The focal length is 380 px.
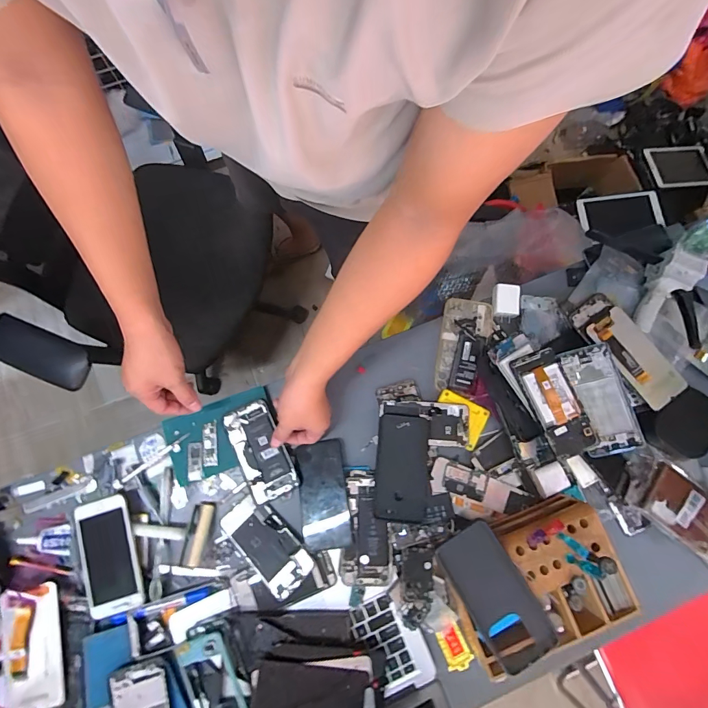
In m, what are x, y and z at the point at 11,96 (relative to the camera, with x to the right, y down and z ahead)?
(-0.290, -0.218, 0.319)

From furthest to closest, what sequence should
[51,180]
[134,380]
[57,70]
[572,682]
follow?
[572,682]
[134,380]
[51,180]
[57,70]

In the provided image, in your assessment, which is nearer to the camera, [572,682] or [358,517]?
[358,517]

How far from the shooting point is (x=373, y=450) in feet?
1.955

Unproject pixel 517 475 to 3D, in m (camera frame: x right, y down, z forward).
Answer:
(0.250, 0.186, 0.576)

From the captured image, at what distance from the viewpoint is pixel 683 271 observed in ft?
1.913

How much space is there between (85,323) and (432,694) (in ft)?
3.469

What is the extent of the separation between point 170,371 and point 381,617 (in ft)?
1.482

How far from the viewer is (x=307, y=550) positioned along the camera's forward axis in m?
0.552

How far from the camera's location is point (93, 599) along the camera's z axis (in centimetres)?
52.9

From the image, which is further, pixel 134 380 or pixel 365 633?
pixel 365 633

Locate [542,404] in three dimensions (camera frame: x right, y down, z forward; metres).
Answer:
(0.280, 0.075, 0.558)

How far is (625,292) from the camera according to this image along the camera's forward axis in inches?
24.04

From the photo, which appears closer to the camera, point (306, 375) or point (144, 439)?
point (306, 375)

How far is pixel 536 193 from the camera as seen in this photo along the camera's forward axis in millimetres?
1271

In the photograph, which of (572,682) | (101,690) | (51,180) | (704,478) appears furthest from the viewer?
(572,682)

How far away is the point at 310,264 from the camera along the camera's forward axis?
1359 millimetres

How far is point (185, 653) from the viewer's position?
51.3 cm

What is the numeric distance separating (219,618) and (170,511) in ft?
0.535

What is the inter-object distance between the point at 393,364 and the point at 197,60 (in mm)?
473

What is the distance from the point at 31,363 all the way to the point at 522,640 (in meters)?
0.921

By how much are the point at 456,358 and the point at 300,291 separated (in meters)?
0.853

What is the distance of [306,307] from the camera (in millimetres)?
1353
